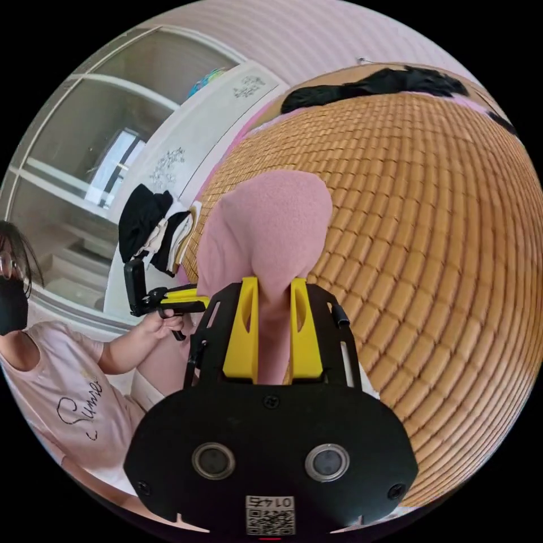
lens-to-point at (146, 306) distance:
0.226 m
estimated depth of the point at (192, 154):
0.871 m
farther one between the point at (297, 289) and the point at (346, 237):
the point at (346, 237)
